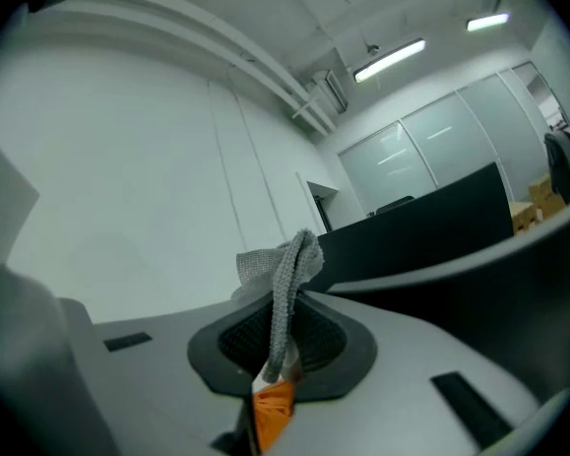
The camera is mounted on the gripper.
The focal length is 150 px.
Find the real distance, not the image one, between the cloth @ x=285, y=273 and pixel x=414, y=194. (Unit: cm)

255.2 centimeters

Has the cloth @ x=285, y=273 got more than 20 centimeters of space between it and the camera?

no

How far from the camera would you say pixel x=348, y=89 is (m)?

1.931 meters

